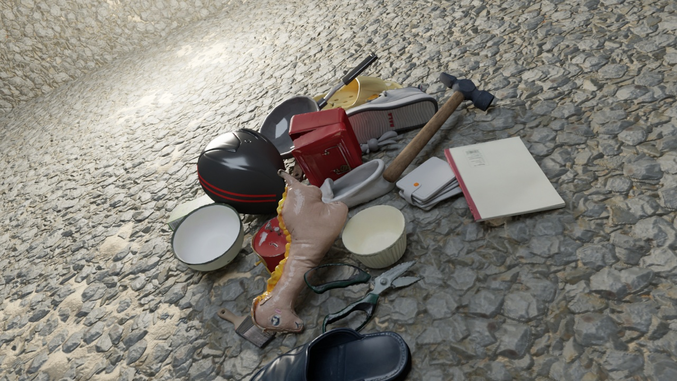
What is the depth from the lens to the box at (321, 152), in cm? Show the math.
Edges: (307, 112), (336, 180)
Actual span parallel to the image plane ≈ 15.8 cm
Span in pixels = √((336 - 307)² + (180 - 112)²) = 74 px
Focal length ≈ 490 px
Depth = focal length · actual span / span in pixels = 490 · 15.8 / 74 = 104.6 cm
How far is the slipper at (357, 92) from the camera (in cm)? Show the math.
Edges: (323, 109), (390, 80)
Actual span parallel to the image plane ≈ 18.7 cm
Span in pixels = √((390 - 323)² + (109 - 80)²) = 73 px
Depth = focal length · actual span / span in pixels = 490 · 18.7 / 73 = 125.5 cm
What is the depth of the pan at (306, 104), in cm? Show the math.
Edges: (374, 53), (282, 157)
Actual span parallel to the image plane ≈ 33.7 cm
Span in pixels = √((374 - 282)² + (157 - 53)²) = 139 px
Depth = focal length · actual span / span in pixels = 490 · 33.7 / 139 = 118.8 cm
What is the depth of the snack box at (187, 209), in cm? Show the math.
Edges: (167, 223), (207, 195)
Actual span parallel to the image plane ≈ 11.9 cm
Span in pixels = √((207 - 167)² + (223 - 195)²) = 49 px
Depth = focal length · actual span / span in pixels = 490 · 11.9 / 49 = 119.0 cm
